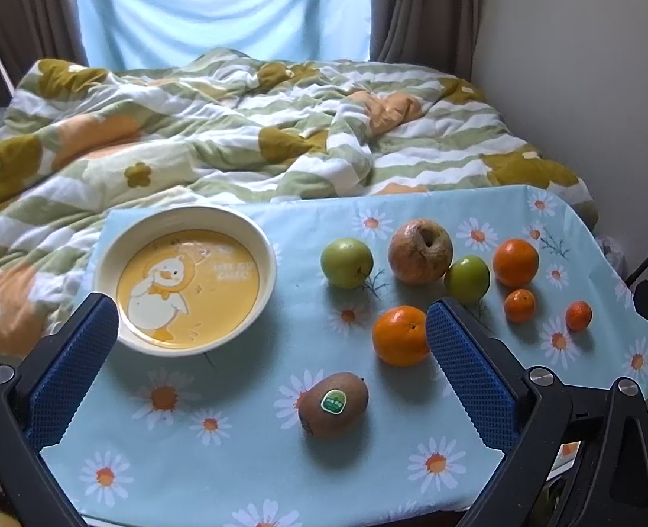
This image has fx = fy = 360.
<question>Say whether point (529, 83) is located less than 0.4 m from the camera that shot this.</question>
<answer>no</answer>
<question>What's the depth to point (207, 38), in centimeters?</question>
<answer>129.1 cm, roughly.</answer>
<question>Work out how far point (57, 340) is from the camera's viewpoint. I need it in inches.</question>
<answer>I'd estimate 3.0 in.</answer>
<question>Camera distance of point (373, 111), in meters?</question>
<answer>The camera is 0.946 m from point (373, 111).</answer>
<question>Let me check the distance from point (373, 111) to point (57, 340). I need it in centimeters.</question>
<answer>Roughly 99.8 cm in a straight line.</answer>
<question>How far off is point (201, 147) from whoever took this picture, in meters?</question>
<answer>Around 0.801 m.</answer>
